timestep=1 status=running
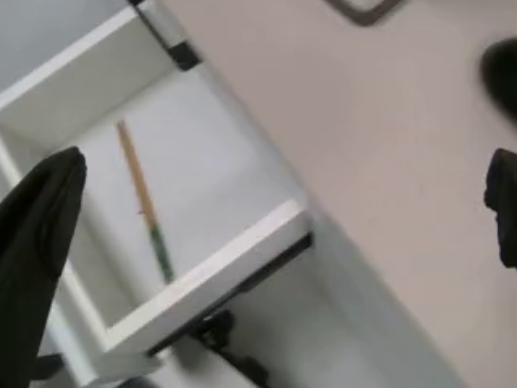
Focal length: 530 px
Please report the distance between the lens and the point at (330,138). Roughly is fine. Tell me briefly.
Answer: Approximately 26 centimetres.
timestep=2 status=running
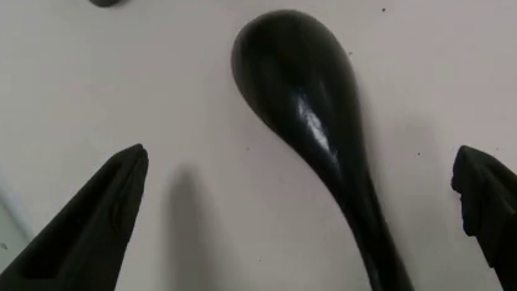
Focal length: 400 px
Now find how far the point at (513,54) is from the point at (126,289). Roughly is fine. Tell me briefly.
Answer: Estimated: 17 centimetres.
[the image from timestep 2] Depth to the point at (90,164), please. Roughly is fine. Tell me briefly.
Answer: Somewhere near 15 centimetres.
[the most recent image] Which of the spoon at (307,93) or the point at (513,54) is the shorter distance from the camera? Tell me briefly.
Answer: The spoon at (307,93), by the look of it.
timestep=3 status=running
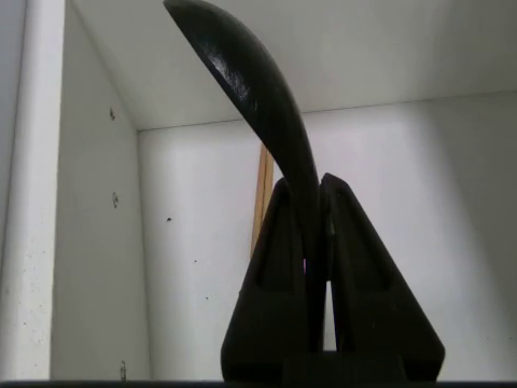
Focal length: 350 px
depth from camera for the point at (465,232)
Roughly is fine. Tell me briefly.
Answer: Close to 28 centimetres.
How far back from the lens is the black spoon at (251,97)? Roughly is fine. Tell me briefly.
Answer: Looks like 9 centimetres.
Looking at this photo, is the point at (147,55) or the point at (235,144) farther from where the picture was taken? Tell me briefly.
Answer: The farther one is the point at (235,144).
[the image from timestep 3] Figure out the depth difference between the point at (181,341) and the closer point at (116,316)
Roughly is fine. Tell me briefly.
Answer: Something like 6 centimetres.
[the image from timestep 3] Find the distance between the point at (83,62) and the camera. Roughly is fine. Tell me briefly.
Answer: It's about 20 centimetres away.
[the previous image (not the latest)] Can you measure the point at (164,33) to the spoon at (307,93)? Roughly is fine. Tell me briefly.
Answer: Looks like 7 centimetres.
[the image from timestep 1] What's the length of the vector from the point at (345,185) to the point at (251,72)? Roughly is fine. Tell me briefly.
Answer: Around 8 centimetres.
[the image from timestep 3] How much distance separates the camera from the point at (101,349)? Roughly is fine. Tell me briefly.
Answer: Depth: 17 centimetres.
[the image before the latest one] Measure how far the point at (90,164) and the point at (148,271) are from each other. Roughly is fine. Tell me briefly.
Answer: That's roughly 5 centimetres.
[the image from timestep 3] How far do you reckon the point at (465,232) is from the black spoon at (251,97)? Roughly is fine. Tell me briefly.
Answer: About 27 centimetres apart.
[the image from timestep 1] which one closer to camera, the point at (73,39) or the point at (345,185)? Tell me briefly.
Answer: The point at (345,185) is nearer the lens.
